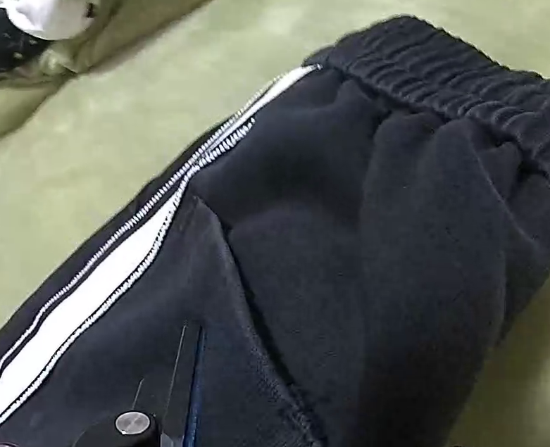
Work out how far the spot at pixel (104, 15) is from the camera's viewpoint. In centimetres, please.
The camera sees the spot at pixel (104, 15) at a depth of 49.5 centimeters.
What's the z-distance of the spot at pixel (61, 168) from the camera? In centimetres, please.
The picture puts the spot at pixel (61, 168) at a depth of 41.3 centimeters.
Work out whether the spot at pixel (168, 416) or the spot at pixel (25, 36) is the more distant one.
Depth comparison of the spot at pixel (168, 416) and the spot at pixel (25, 36): the farther is the spot at pixel (25, 36).
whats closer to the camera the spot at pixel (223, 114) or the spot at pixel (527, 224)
Looking at the spot at pixel (223, 114) and the spot at pixel (527, 224), what sits nearer the lens is the spot at pixel (527, 224).
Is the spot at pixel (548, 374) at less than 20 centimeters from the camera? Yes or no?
yes
